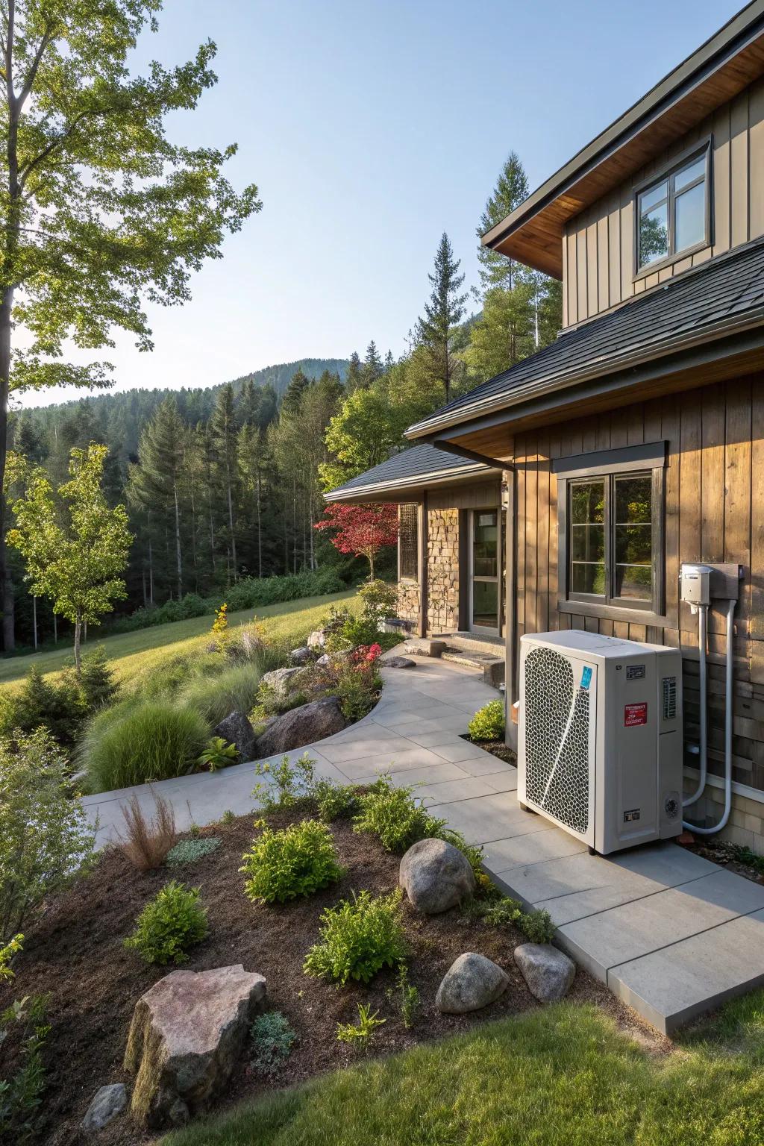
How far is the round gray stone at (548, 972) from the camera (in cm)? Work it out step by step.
Endpoints: (516, 965), (575, 965)
Actual span ≈ 25.0 cm
Span in pixels = 575 − 516 = 59 px
Focal length ≈ 600 px
Depth = focal length × actual span ÷ span in pixels = 600 × 25.0 ÷ 59 = 254.2 cm
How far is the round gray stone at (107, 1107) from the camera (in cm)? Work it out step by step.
Endpoints: (82, 1124), (126, 1089)
Actual span ≈ 19.5 cm
Span in pixels = √((126 − 82)² + (1124 − 1089)²) = 56 px
Depth = focal length × actual span ÷ span in pixels = 600 × 19.5 ÷ 56 = 208.9 cm
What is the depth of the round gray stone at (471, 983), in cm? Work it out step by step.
Endpoints: (440, 984), (508, 984)
Actual span ≈ 27.8 cm
Span in pixels = 508 − 440 = 68 px
Depth = focal length × actual span ÷ span in pixels = 600 × 27.8 ÷ 68 = 245.3 cm
